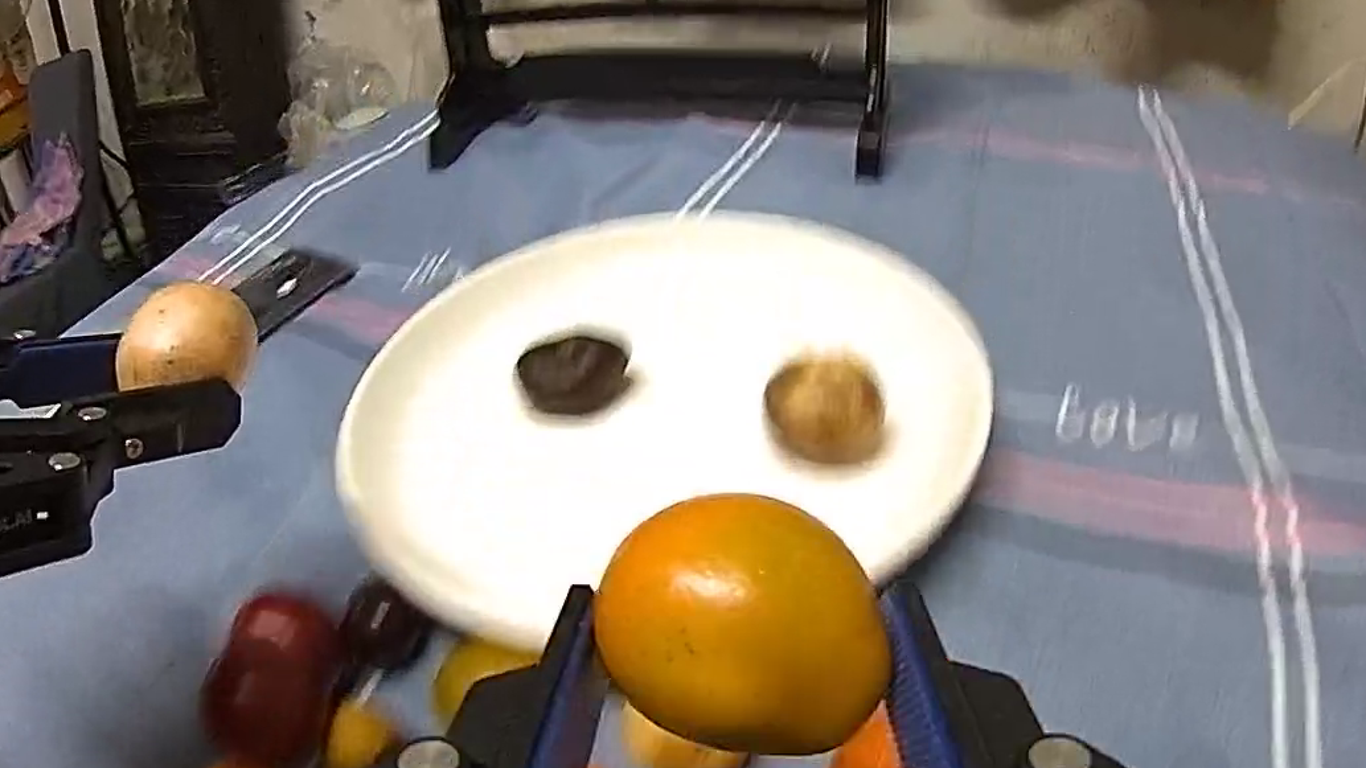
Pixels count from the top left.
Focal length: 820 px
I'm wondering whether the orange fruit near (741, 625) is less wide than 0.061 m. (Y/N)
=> Y.
